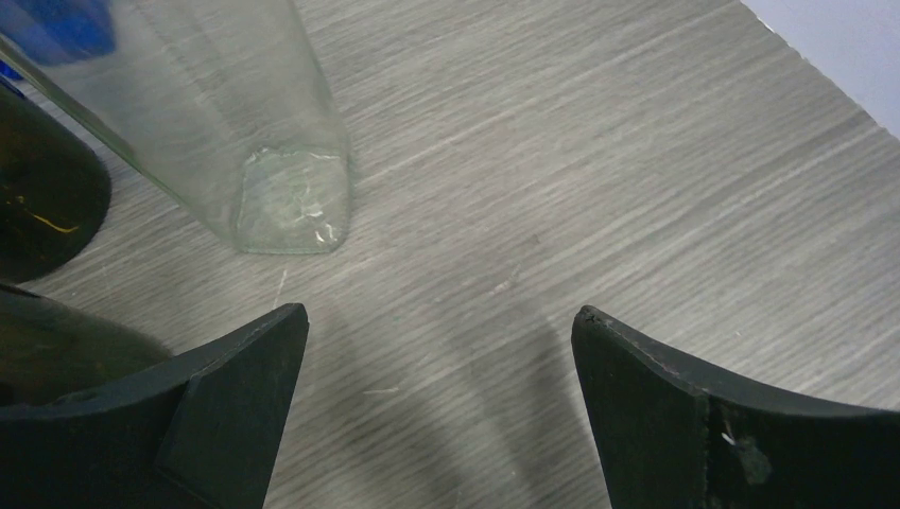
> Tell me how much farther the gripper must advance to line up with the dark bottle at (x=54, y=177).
5.9 centimeters.
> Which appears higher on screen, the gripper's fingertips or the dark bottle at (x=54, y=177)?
The dark bottle at (x=54, y=177).
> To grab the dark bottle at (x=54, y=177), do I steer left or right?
Left.
